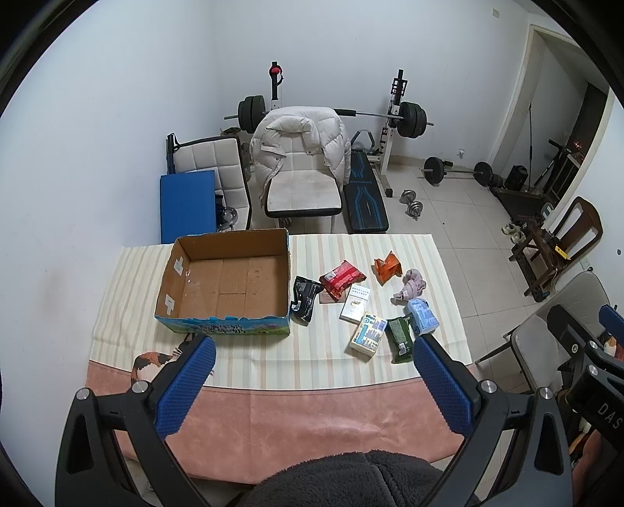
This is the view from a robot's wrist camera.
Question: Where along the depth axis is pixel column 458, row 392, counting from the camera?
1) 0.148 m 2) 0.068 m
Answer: 2

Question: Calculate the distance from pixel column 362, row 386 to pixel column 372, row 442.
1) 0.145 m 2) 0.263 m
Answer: 1

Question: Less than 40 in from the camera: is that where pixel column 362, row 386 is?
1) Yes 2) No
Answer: 1

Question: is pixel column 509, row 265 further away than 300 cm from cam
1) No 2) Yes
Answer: 1

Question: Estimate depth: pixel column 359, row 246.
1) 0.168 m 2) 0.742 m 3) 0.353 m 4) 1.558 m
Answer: 2

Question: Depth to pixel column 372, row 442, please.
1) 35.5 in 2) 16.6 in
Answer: 2

